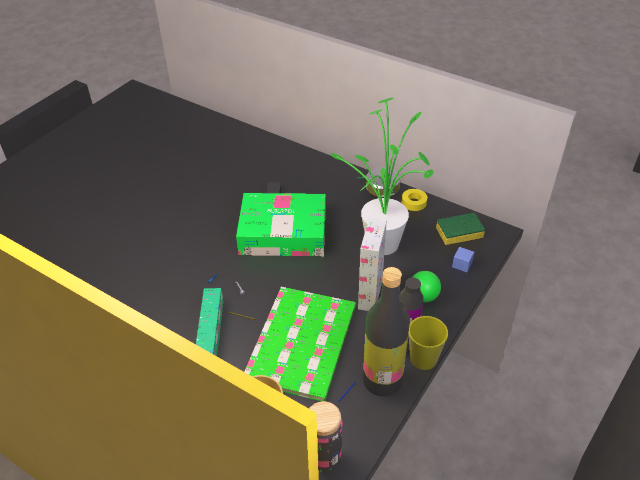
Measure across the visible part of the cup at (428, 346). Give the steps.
Real size ≈ 10.0 cm
Opposite edges: (428, 316), (428, 368)
Apparent size = 368 − 316 = 52 px
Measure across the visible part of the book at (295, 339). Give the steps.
Real size ≈ 16.5 cm
Opposite edges: (263, 329), (339, 353)
Apparent size = √((339 − 263)² + (353 − 329)²) = 80 px
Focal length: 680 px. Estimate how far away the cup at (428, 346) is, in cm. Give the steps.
Depth = focal length × real size ÷ apparent size = 680 × 10.0 ÷ 52 = 130.8 cm
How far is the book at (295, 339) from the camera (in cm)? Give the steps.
Depth = focal length × real size ÷ apparent size = 680 × 16.5 ÷ 80 = 140.2 cm
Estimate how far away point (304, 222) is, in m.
1.546
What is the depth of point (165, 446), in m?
1.086
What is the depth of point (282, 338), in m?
1.371
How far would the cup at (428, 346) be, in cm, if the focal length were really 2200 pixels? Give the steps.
Depth = focal length × real size ÷ apparent size = 2200 × 10.0 ÷ 52 = 423.1 cm
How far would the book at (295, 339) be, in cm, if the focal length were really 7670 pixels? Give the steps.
Depth = focal length × real size ÷ apparent size = 7670 × 16.5 ÷ 80 = 1581.9 cm
